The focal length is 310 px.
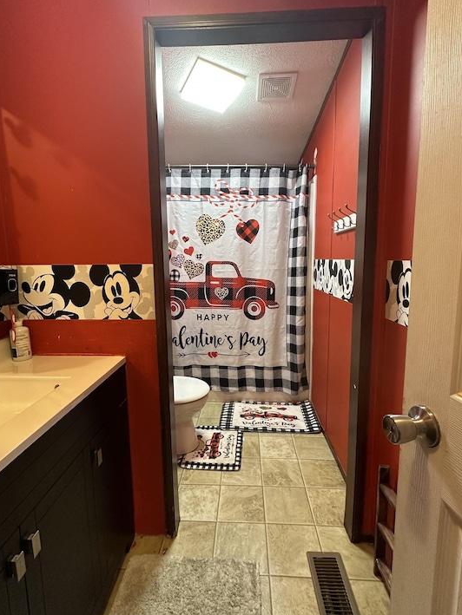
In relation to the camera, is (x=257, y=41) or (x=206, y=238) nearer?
(x=257, y=41)

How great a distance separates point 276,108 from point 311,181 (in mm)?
599

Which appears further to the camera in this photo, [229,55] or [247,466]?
[247,466]

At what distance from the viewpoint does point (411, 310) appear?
0.61m

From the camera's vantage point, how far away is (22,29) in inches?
44.9

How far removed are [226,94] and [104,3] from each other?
801 millimetres

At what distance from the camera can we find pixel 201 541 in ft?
4.68

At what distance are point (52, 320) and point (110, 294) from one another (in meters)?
0.28

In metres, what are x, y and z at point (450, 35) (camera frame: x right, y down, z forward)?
(0.35, -0.43, 0.49)

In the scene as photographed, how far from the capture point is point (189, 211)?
2.52 m

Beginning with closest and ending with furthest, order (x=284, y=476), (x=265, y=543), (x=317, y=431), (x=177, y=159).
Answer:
(x=265, y=543), (x=284, y=476), (x=317, y=431), (x=177, y=159)

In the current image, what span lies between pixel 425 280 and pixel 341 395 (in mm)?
1425

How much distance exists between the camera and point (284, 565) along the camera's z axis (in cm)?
132

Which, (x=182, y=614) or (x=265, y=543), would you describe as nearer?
(x=182, y=614)

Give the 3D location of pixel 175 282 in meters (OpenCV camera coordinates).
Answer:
(-0.47, -0.22, 2.62)

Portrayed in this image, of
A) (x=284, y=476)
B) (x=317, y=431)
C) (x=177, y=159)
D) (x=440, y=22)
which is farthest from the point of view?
(x=177, y=159)

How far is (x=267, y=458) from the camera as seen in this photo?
2014 mm

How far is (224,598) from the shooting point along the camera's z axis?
3.90ft

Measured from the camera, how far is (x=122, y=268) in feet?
4.20

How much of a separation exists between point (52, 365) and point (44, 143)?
2.89ft

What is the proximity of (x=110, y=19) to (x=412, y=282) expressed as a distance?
4.67ft

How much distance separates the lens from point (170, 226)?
257cm

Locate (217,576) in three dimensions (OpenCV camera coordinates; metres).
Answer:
(-0.05, 1.07, 1.27)
